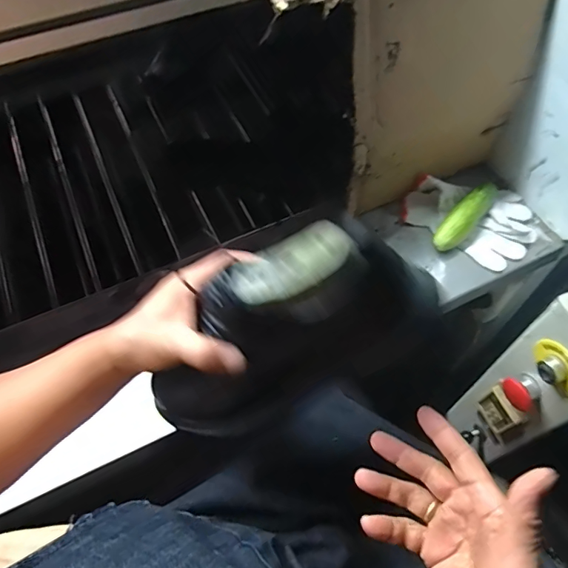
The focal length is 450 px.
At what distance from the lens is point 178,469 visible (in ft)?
1.59

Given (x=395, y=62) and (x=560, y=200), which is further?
(x=560, y=200)

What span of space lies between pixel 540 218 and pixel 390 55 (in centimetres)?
35.6

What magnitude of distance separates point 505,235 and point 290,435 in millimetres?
424

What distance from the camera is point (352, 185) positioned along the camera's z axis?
0.61 metres

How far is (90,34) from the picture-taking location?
1.287 ft

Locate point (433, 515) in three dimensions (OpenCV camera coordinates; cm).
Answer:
(11.3, 17.5, 33.8)

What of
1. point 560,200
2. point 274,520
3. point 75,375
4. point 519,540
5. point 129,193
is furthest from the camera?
point 129,193

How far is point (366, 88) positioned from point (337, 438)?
388mm

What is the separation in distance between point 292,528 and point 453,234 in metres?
0.42

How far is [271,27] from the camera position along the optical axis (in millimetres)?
895

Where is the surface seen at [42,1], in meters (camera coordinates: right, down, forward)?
(-0.184, -0.216, 0.354)

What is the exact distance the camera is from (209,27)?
2.701 ft

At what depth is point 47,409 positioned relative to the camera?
1.229ft

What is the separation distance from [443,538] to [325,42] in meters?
0.68

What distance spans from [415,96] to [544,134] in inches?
8.33

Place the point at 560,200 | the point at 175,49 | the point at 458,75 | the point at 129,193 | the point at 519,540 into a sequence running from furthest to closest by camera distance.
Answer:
the point at 129,193
the point at 175,49
the point at 560,200
the point at 458,75
the point at 519,540

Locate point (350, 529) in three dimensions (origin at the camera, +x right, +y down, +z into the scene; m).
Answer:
(0.070, 0.257, 0.473)

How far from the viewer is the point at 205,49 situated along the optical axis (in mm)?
868

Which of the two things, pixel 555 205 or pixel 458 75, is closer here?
pixel 458 75

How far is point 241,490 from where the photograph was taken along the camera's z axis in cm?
46.4

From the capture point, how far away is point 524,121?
615 millimetres

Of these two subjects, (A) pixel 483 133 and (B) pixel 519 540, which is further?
(A) pixel 483 133
